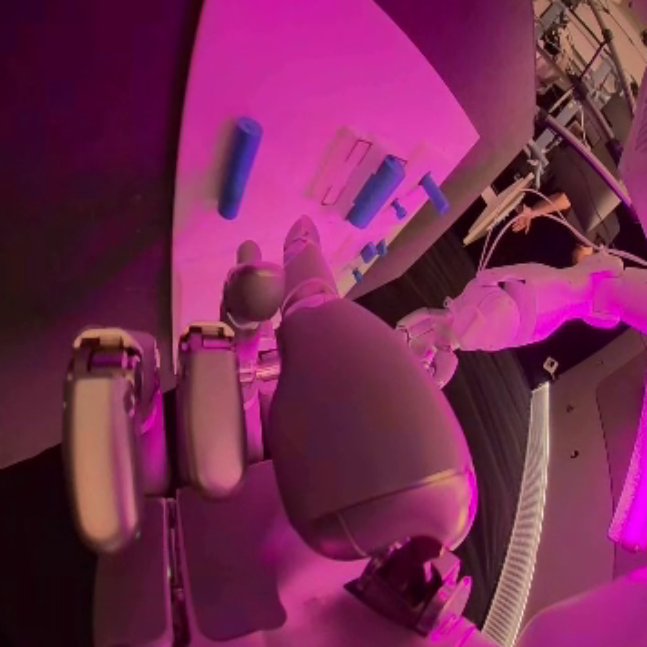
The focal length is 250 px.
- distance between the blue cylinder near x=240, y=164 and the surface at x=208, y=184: 2.7 centimeters
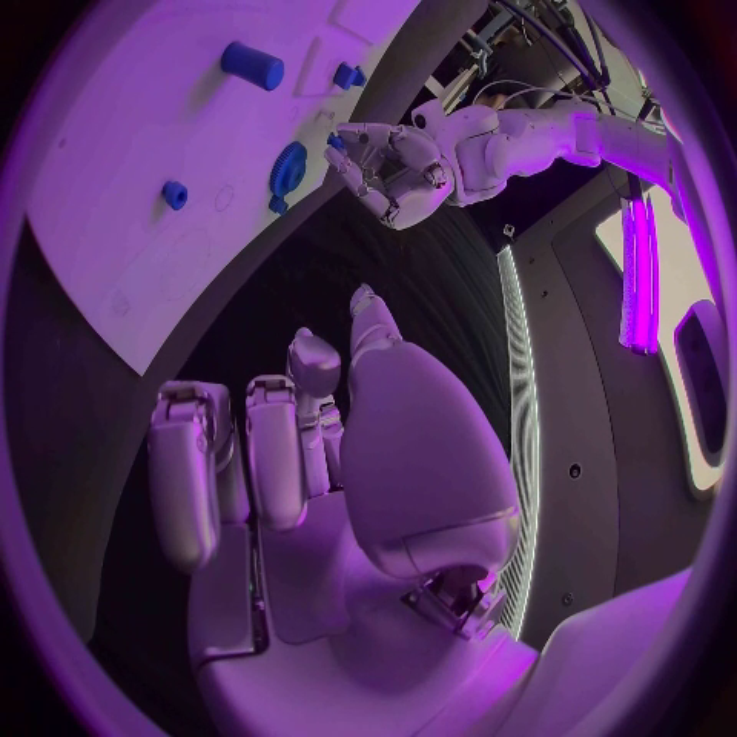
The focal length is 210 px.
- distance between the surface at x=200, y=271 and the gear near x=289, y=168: 13.8 centimeters
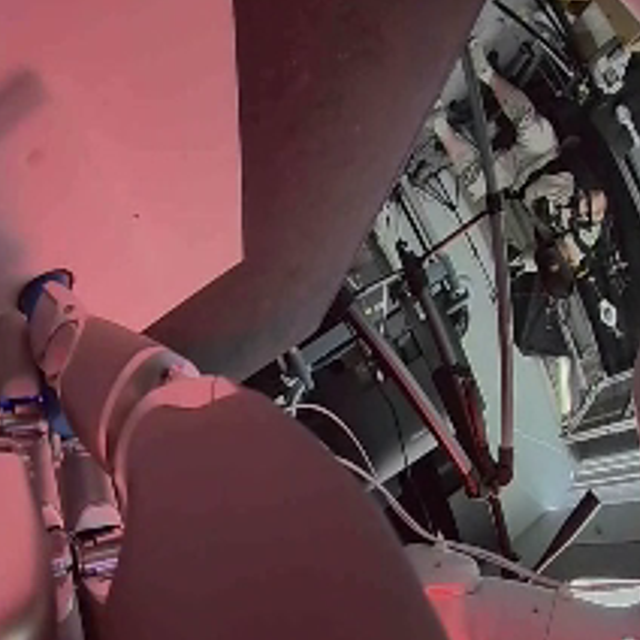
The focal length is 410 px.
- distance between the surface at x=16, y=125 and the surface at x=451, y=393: 73.6 centimeters
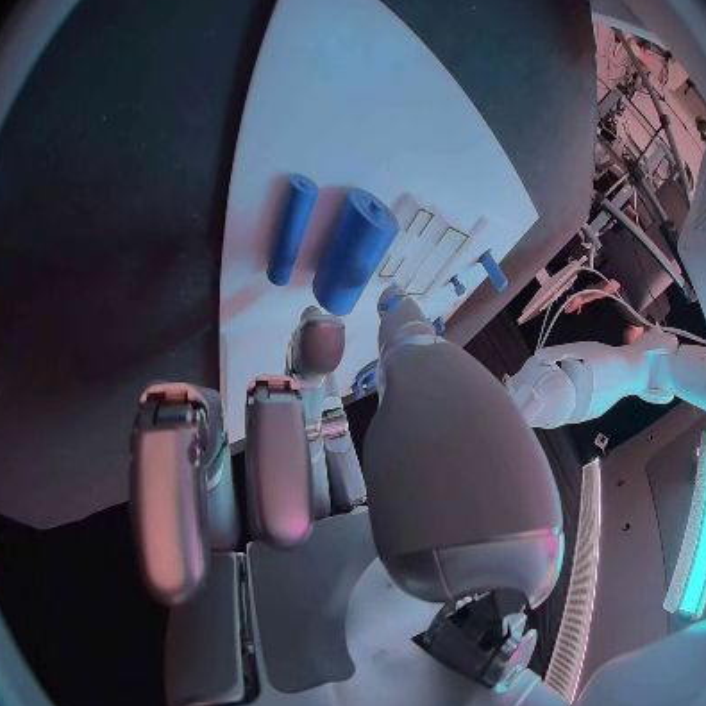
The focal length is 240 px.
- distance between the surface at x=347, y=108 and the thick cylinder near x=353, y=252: 5.8 centimeters
